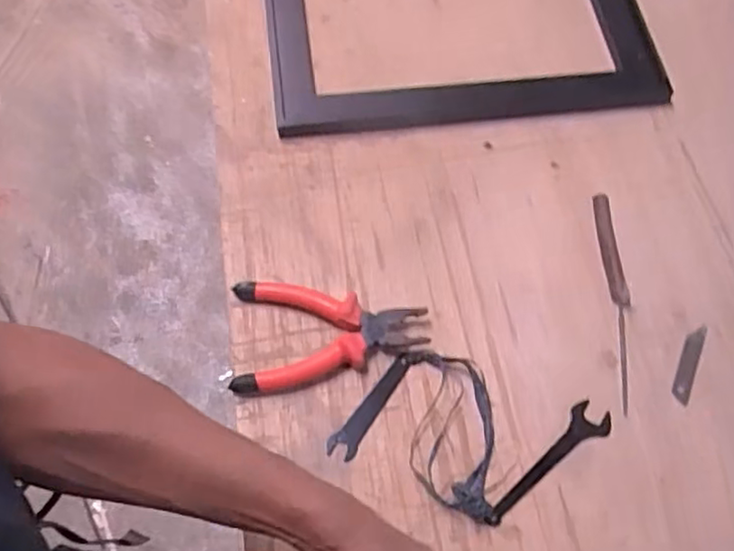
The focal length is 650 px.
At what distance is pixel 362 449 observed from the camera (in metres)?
0.58

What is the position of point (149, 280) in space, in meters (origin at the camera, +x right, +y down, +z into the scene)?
(-0.497, 0.011, 1.504)

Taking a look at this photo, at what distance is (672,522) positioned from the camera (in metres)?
0.57

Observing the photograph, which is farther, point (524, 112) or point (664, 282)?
point (524, 112)

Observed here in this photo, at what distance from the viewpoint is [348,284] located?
2.148 ft

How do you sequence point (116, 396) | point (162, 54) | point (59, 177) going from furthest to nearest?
point (162, 54) > point (59, 177) > point (116, 396)

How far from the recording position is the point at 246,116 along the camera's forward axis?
724 mm

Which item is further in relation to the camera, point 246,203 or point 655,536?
point 246,203

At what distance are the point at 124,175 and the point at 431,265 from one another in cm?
118.8

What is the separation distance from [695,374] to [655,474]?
106 mm

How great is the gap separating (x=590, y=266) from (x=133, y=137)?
1.33 metres

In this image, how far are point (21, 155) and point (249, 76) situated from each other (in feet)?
3.73

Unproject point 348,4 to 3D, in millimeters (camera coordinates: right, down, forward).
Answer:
(-23, -336, 810)

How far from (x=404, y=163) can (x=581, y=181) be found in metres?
0.19

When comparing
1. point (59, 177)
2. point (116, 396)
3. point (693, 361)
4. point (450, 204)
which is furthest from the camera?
point (59, 177)

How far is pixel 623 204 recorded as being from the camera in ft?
2.25

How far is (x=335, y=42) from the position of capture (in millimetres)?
809

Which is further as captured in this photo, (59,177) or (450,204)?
(59,177)

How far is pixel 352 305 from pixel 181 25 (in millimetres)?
1405

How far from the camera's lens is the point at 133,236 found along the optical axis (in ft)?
5.12

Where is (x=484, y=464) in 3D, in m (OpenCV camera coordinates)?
(0.103, 0.166, 0.574)

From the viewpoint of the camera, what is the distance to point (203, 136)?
1.65 m

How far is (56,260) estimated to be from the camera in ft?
4.92
